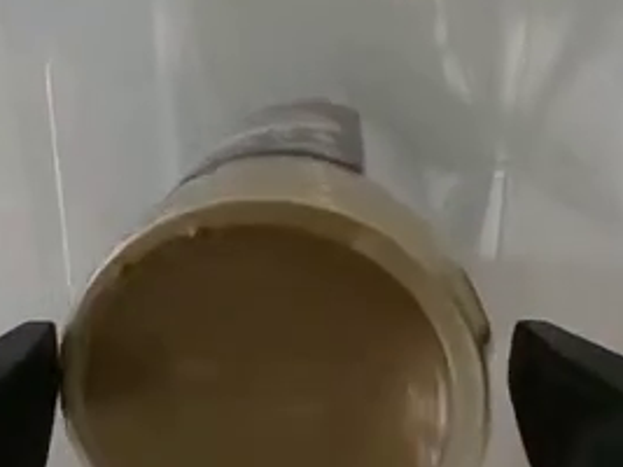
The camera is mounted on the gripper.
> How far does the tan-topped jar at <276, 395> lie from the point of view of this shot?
I'd say 0.104 m.
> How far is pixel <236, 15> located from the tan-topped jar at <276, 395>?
My estimate is 0.132 m.
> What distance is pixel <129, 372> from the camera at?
I'd say 0.103 m.
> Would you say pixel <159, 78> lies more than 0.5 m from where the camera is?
no
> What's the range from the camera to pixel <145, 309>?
The depth is 0.101 m.
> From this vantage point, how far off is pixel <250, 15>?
0.206 m from the camera.
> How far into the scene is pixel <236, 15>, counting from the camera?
I'd estimate 0.206 m.
